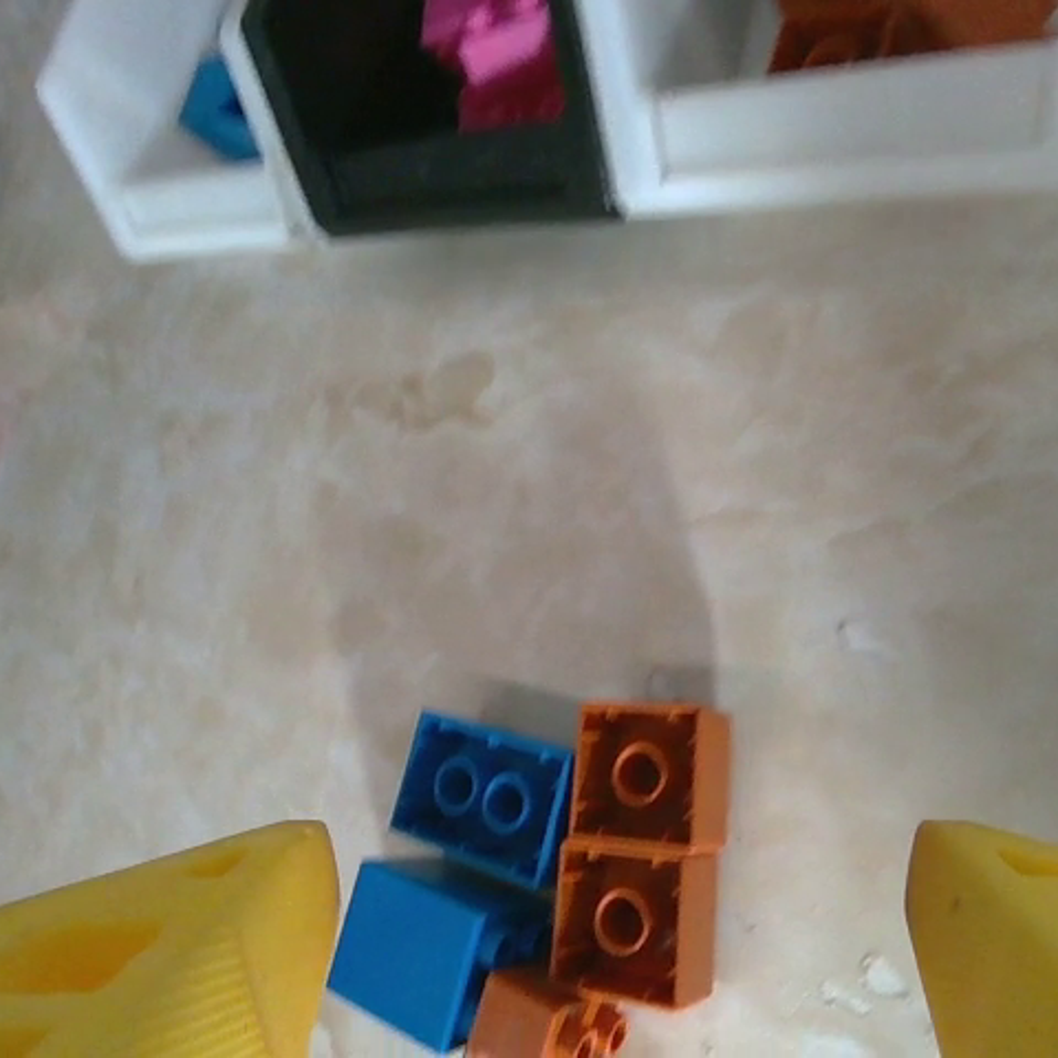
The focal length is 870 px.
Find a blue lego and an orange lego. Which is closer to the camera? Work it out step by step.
Blue lego: pixel (488, 792), depth: about 21.5 cm
Orange lego: pixel (532, 1015), depth: about 18.3 cm
Comparison: 18.3 < 21.5
Closer: orange lego
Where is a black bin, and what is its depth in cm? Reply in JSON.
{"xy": [360, 98], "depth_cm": 28.8}
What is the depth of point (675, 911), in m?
0.187
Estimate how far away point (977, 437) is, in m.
0.205
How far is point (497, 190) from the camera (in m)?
0.256
